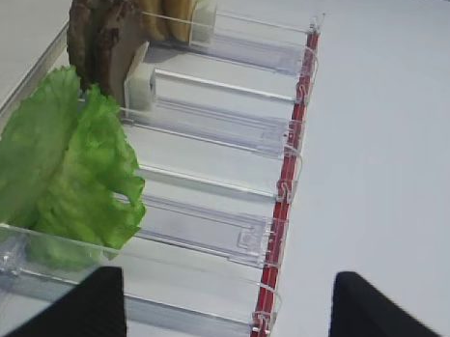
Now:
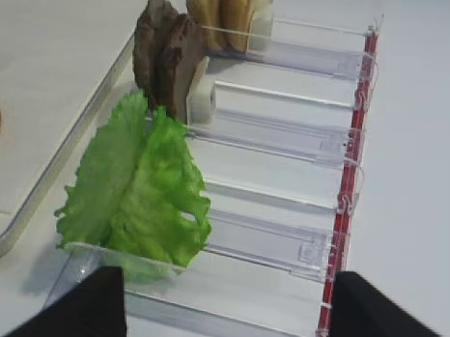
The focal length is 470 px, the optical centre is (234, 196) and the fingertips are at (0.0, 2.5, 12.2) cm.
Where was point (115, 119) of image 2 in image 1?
[42, 92]
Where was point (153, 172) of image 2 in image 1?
[83, 151]
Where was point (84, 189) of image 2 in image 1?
[5, 166]
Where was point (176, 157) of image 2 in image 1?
[108, 136]
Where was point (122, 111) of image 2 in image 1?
[50, 85]
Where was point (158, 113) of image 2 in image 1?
[91, 91]
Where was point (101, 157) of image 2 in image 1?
[26, 133]
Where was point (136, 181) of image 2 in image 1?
[66, 161]
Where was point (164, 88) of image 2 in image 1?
[100, 69]
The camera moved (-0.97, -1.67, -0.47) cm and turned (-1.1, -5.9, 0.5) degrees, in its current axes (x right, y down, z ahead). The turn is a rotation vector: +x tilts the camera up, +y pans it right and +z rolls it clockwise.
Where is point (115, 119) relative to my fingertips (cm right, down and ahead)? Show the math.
Match in image 1: (42, 92)
Lens distortion: small
Corrected for the turn = (42, 92) rotated by (1.1, 5.9, -0.5) degrees = (95, 88)
Parallax in y = 88 - 119 = -31 px
Pixels from centre = 88 - 196 = -108 px
Depth = (focal length * move down - pixels from centre * move ahead) / parallax = (470 * (-1.67) - (-108) * (-0.47)) / (-31) = (-784.9 - 50.76) / (-31) = -835.66 / (-31) = 27.0 cm
Right of the camera = (x - centre x) * depth / focal length = (115 - 234) * 27.0 / 470 = -6.8 cm
Down from the camera = (y - centre y) * depth / focal length = (119 - 196) * 27.0 / 470 = -4.4 cm
Offset = (right, down, depth) - fingertips = (-6.8, -4.4, 27.0) - (0.0, 2.5, 12.2) = (-6.8, -6.9, 14.8) cm
Between the fingers? no
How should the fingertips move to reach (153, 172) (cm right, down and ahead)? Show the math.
Match in image 1: (83, 151)
Lens distortion: small
Corrected for the turn = (83, 151) rotated by (1.1, 5.9, -0.5) degrees = (134, 144)
Parallax in y = 144 - 172 = -28 px
Pixels from centre = 144 - 196 = -52 px
Depth = (focal length * move down - pixels from centre * move ahead) / parallax = (470 * (-1.67) - (-52) * (-0.47)) / (-28) = (-784.9 - 24.44) / (-28) = -809.34 / (-28) = 28.9 cm
Right of the camera = (x - centre x) * depth / focal length = (153 - 234) * 28.9 / 470 = -5.0 cm
Down from the camera = (y - centre y) * depth / focal length = (172 - 196) * 28.9 / 470 = -1.5 cm
Offset = (right, down, depth) - fingertips = (-5.0, -1.5, 28.9) - (0.0, 2.5, 12.2) = (-5.0, -4.0, 16.7) cm
Between the fingers? no
